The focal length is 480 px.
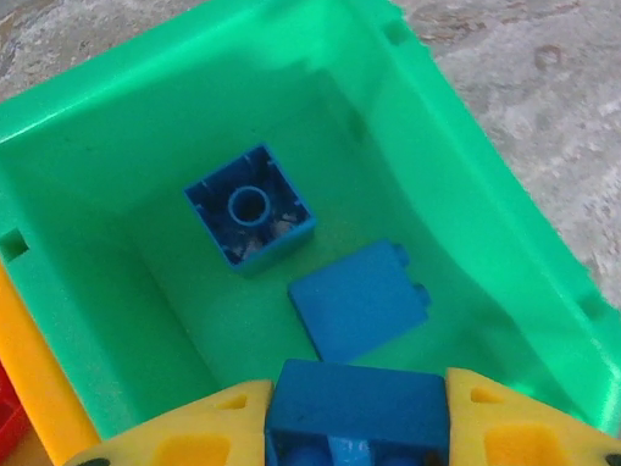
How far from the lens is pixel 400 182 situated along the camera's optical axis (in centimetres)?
17.4

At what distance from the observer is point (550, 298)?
12.2 cm

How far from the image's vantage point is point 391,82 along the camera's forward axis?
0.14 meters

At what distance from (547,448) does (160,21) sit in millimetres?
218

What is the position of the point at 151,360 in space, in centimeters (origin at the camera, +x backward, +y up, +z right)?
(-13.9, -3.6, -4.5)

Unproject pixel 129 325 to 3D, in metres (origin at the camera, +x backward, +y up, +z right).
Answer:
(-0.140, -0.026, -0.051)

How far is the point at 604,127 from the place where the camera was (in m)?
0.20

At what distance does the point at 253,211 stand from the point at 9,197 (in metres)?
0.07

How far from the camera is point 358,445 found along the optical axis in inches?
2.86

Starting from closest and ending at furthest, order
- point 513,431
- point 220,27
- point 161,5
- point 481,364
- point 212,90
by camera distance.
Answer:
point 513,431 < point 220,27 < point 212,90 < point 481,364 < point 161,5

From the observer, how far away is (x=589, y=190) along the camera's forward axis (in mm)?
201

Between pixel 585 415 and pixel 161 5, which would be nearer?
pixel 585 415

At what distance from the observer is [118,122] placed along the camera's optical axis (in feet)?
0.46

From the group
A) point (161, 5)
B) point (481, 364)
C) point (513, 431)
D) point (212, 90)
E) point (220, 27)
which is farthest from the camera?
point (161, 5)

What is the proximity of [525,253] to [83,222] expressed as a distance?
13.1 centimetres

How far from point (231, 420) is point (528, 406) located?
0.05 metres

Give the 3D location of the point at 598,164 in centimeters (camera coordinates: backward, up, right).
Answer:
(-20.2, 3.1, 12.8)

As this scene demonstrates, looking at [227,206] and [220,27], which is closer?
[220,27]

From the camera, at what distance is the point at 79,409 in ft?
0.38

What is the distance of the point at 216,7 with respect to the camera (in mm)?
130

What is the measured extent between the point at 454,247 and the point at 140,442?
119mm

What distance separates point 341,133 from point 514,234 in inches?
3.97

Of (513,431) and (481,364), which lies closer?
(513,431)
